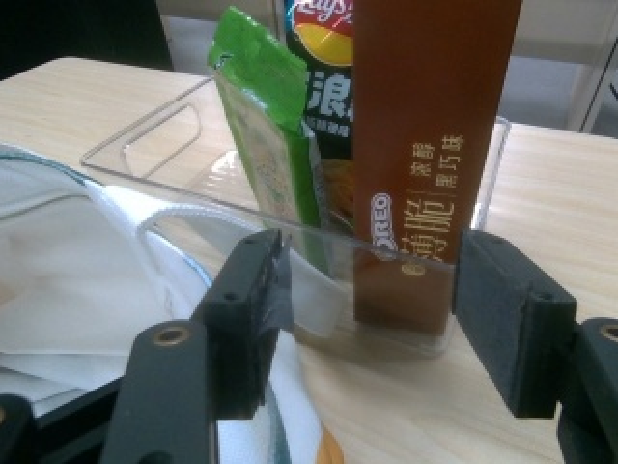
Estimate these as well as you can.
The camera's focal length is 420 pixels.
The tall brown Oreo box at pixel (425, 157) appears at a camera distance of 0.167 meters.
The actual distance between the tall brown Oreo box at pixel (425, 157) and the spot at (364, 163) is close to 0.026 meters.
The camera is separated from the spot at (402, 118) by 0.159 meters.
